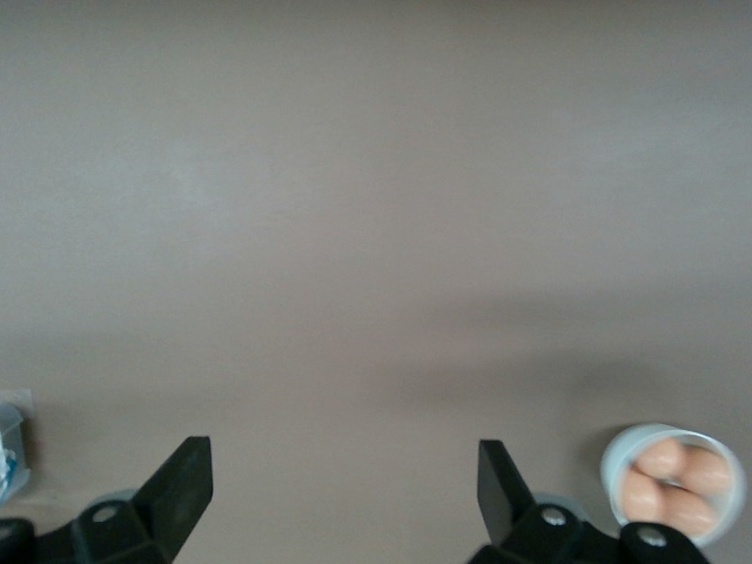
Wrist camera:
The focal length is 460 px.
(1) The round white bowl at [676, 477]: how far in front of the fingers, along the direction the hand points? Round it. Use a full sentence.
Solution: The approach-axis offset between the TCP and the round white bowl at [676, 477] is 25 cm.
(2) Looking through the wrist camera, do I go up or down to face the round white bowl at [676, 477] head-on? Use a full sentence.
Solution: To line up on the round white bowl at [676, 477], the camera view shows the gripper should go down.
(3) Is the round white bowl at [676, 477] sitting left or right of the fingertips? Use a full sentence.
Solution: To line up with the round white bowl at [676, 477], the gripper must shift right.
